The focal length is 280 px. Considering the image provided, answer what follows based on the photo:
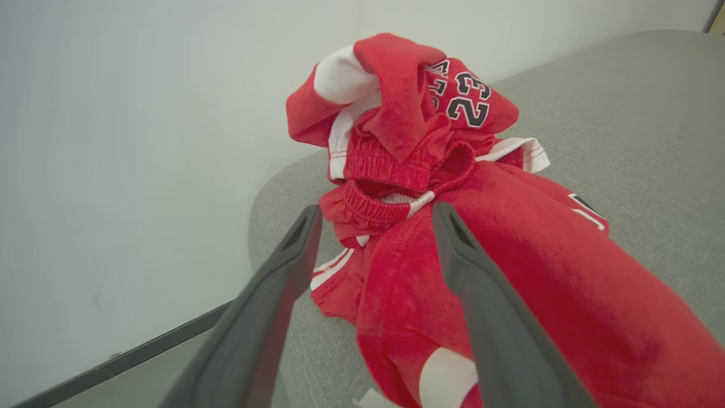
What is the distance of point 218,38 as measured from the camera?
11.98 inches

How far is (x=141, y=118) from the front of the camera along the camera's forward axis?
32.7 centimetres

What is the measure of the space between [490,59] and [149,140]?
0.509 metres

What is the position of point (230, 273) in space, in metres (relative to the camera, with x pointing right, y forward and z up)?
(-0.262, 0.570, -0.145)

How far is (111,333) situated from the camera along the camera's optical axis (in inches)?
20.21

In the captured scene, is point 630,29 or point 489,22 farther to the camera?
point 630,29

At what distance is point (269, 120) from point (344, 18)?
161mm

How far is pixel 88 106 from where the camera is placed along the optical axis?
0.295 metres

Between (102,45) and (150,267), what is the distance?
1.180 ft

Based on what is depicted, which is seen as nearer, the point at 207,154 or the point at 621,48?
the point at 207,154

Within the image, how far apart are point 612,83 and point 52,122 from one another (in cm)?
70.1

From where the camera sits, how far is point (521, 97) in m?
0.387

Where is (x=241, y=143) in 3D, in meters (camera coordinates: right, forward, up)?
(-0.168, 0.400, 0.084)

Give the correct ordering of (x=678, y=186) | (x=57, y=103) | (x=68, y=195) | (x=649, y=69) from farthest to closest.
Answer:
(x=649, y=69)
(x=68, y=195)
(x=57, y=103)
(x=678, y=186)

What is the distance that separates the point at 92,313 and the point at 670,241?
0.794m

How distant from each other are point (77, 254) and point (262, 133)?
33.6cm

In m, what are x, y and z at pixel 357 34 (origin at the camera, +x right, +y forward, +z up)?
(-0.004, 0.359, 0.213)

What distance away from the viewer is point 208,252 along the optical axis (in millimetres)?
516

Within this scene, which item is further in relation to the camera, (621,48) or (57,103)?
(621,48)

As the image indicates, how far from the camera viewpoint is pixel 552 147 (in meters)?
0.297

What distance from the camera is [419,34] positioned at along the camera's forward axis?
0.384m

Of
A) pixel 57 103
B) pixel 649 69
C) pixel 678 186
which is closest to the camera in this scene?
pixel 678 186

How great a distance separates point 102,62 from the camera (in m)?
0.275
